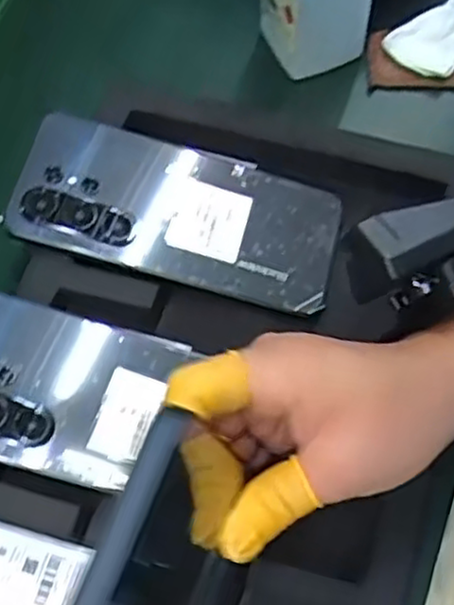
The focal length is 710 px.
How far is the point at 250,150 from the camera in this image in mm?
418

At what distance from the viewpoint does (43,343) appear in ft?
1.146

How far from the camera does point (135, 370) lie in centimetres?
35.0

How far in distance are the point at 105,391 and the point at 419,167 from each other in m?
0.209

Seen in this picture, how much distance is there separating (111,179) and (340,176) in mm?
129

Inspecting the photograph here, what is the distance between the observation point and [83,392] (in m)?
0.343

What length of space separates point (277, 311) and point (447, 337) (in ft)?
0.368

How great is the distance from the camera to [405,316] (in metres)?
0.302

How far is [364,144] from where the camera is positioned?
1.322ft

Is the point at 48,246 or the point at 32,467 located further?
the point at 48,246

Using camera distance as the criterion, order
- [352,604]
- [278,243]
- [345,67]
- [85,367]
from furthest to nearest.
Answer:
[345,67]
[278,243]
[85,367]
[352,604]

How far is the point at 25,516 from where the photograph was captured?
0.331m

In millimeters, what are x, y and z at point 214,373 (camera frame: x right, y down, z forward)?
(-4, 24, 243)

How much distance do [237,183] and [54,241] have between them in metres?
0.103

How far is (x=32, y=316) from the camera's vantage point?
35.4 centimetres

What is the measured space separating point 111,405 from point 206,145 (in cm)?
16.8

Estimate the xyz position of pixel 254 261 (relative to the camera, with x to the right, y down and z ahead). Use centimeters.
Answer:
(1.5, -2.2, 38.1)

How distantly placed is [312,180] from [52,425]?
0.669 feet

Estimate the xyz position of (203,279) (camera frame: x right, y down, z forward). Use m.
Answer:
(-0.012, -0.012, 0.372)

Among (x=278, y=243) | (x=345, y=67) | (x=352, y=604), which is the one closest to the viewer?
(x=352, y=604)

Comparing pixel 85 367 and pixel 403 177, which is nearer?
pixel 85 367

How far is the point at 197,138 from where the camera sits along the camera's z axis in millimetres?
422
